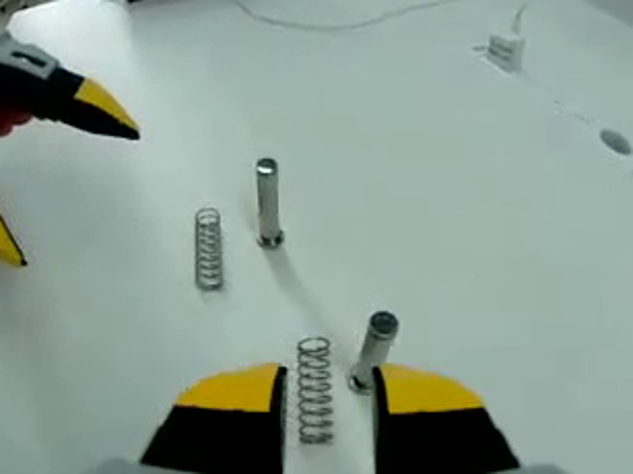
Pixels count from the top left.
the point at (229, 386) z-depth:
0.093 meters
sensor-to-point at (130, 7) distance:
0.538 meters
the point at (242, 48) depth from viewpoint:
0.441 meters
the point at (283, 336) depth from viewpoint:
0.221 meters
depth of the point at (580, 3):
0.739 meters
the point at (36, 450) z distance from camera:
0.162 meters
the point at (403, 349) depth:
0.218 meters
